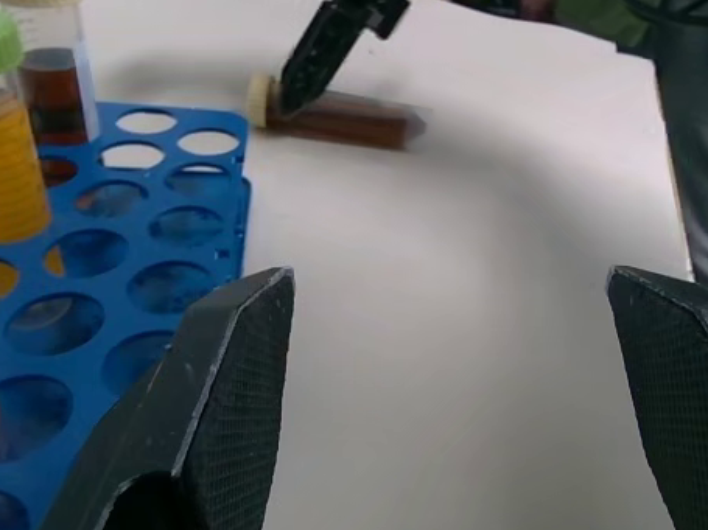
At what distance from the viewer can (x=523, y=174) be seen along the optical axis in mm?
377

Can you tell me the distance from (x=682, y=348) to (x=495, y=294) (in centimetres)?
21.2

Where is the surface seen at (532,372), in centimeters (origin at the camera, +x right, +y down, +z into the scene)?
(7.4, 4.4, 24.9)

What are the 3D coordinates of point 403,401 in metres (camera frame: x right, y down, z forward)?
(0.019, 0.051, 0.232)

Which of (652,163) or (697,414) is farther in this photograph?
(652,163)

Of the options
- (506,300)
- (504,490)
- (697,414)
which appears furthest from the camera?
(506,300)

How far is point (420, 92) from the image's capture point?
45.5 centimetres

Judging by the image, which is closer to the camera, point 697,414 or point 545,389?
point 697,414

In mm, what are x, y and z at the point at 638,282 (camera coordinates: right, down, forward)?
(40, 2, 84)

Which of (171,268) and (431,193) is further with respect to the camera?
(431,193)

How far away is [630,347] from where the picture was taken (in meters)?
0.089

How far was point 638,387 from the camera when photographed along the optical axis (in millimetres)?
91

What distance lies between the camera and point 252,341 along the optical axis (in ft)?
0.264

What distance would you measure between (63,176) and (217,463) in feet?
0.795

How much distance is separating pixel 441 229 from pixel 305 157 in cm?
9.8

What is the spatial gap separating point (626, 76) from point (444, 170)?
29.5 cm

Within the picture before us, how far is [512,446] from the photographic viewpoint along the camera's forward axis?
0.220m

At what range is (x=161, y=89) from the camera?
415 mm

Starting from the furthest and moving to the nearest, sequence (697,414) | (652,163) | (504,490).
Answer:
(652,163) → (504,490) → (697,414)

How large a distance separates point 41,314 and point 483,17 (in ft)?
1.917

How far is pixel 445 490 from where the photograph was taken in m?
0.205

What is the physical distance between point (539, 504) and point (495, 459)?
0.021m

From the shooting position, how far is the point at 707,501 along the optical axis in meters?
0.069
